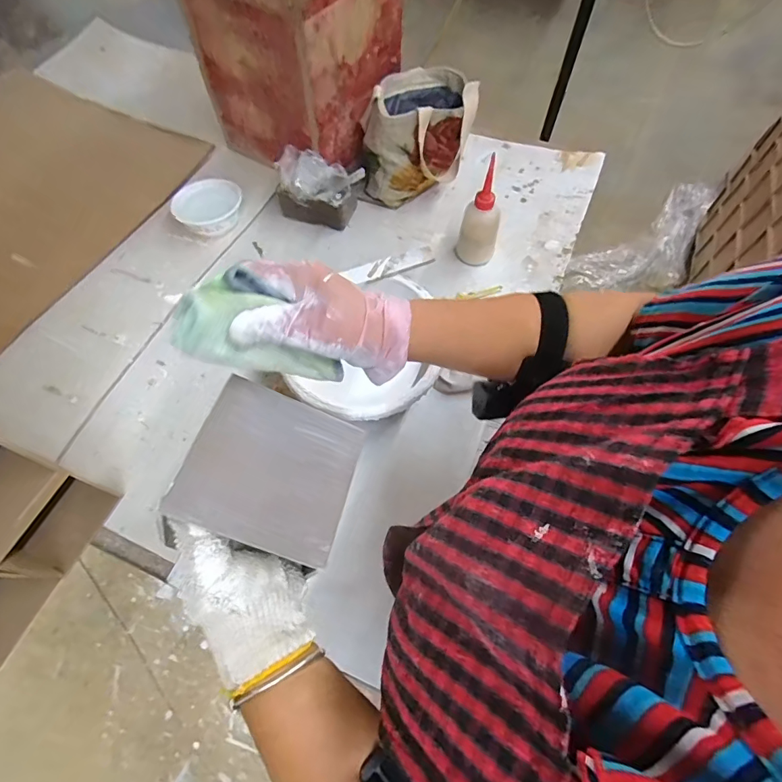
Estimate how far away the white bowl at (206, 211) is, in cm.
77.4
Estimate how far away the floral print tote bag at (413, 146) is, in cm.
78.6
